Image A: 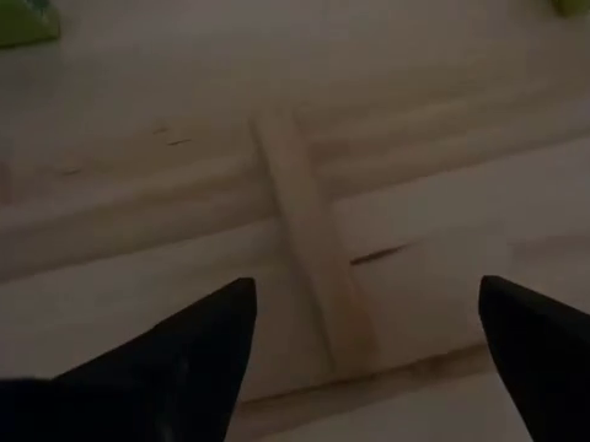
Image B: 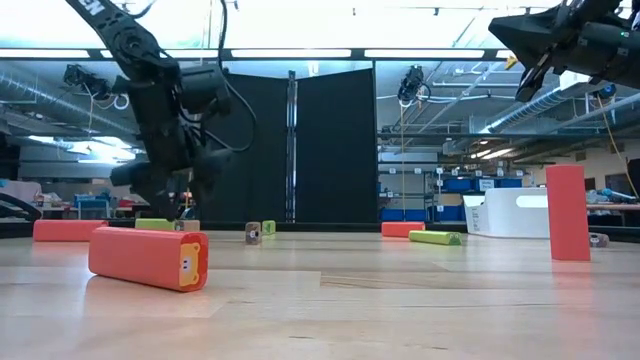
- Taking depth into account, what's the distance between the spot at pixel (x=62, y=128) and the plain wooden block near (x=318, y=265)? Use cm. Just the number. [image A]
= 9.7
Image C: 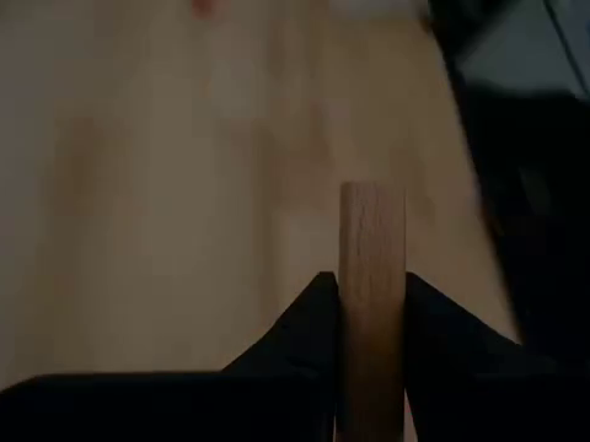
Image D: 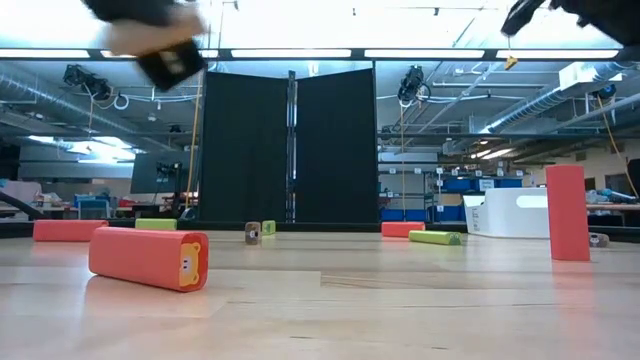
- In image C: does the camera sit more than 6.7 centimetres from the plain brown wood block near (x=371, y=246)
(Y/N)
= Y
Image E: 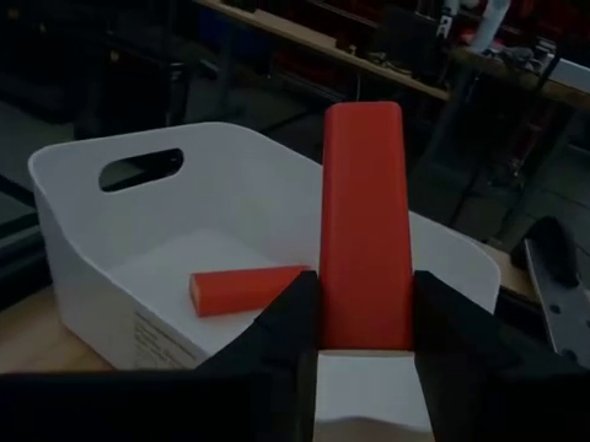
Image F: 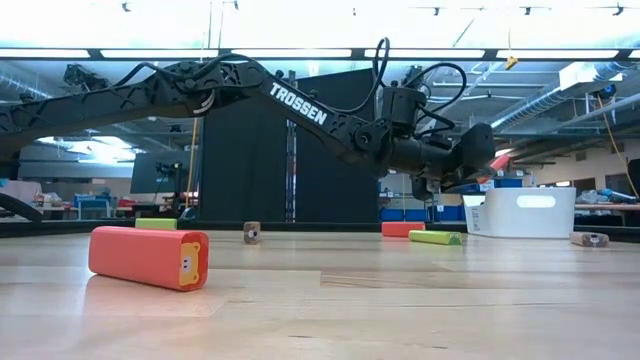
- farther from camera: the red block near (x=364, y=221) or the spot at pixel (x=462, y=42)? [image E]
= spot at pixel (x=462, y=42)
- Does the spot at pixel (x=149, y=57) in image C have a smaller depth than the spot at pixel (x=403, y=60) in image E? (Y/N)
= Y
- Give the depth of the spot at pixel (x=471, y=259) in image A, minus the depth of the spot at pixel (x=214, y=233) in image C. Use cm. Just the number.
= -13.3
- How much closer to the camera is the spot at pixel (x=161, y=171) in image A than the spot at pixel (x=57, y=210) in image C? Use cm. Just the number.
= 10.5
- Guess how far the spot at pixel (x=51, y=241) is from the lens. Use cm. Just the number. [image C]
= 23.5
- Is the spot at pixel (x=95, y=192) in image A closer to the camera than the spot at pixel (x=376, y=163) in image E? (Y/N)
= N
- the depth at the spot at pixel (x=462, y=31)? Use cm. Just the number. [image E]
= 193.9
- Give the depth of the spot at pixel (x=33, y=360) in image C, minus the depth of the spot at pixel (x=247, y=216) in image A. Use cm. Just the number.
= 7.6
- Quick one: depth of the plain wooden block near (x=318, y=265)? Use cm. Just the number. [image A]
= 13.3
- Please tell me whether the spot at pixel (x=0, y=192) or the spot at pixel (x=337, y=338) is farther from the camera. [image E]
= spot at pixel (x=0, y=192)
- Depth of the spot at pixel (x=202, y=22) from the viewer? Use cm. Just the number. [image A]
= 14.2
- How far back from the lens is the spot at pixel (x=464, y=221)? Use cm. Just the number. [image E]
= 231.0
